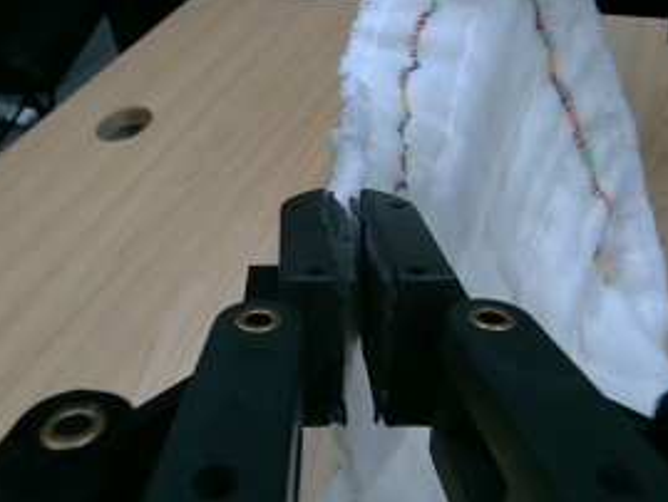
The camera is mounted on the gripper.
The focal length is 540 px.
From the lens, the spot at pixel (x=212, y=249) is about 33.9cm away.
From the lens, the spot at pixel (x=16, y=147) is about 44.6cm away.
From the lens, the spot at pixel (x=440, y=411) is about 8.3cm away.
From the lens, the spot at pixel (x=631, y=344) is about 24.6cm away.
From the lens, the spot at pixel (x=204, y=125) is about 43.4cm away.
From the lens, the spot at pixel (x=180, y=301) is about 31.4cm away.
